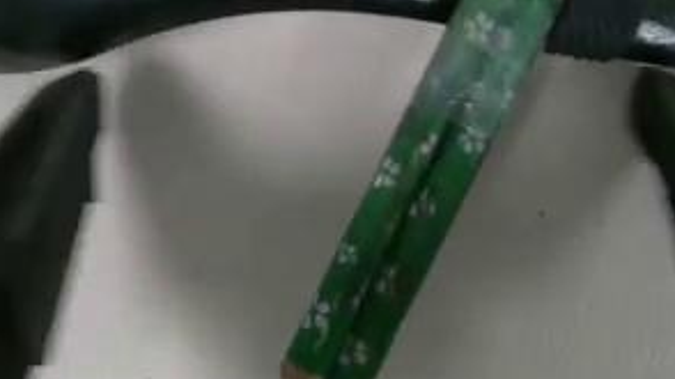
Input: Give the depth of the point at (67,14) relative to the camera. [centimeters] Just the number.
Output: 12.6
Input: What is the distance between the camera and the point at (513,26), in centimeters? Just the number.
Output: 12.1
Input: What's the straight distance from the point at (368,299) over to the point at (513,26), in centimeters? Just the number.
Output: 5.1
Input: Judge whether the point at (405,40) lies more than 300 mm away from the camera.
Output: nope
